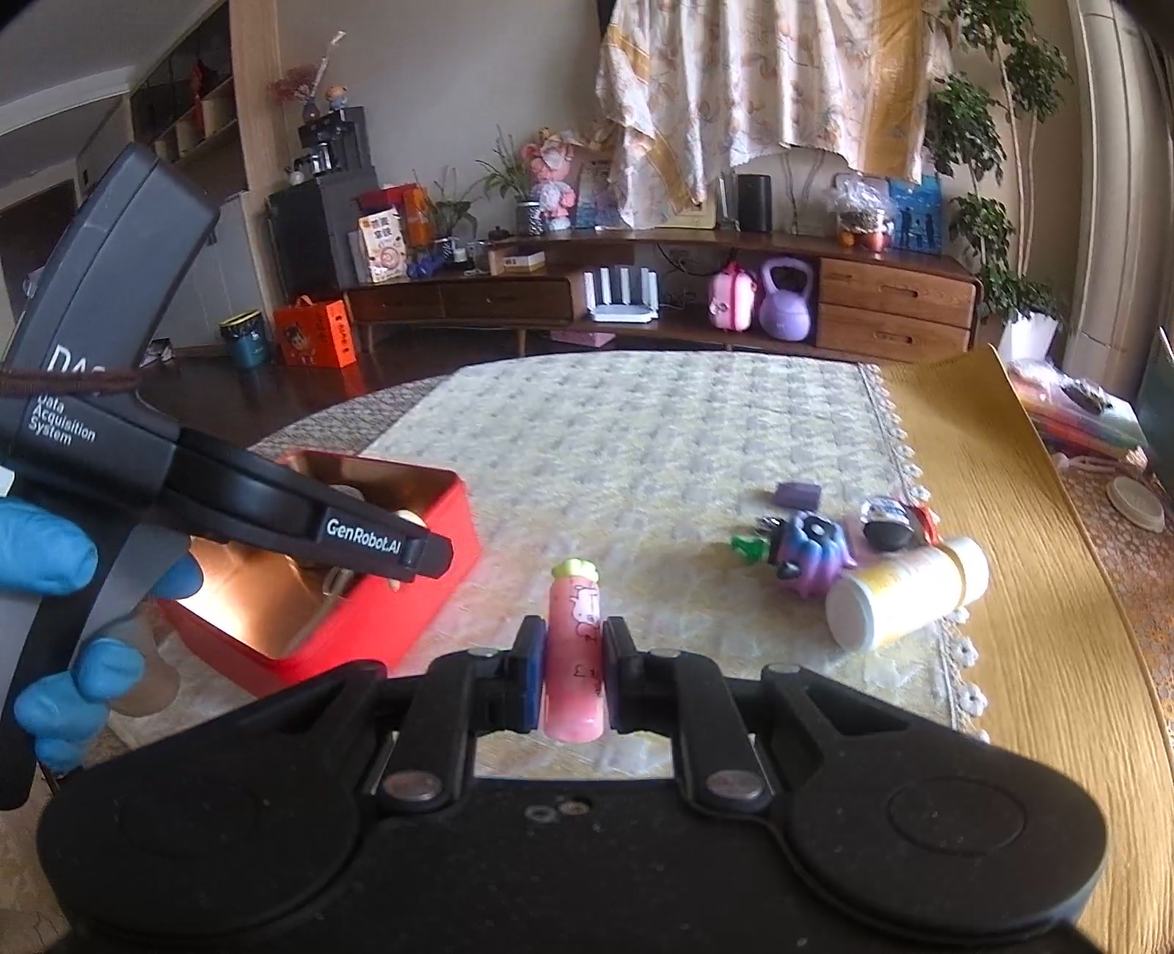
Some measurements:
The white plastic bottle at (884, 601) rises 4 centimeters from the work surface.
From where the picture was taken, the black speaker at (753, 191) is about 157 centimeters away.
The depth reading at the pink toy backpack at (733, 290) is 159 centimeters.
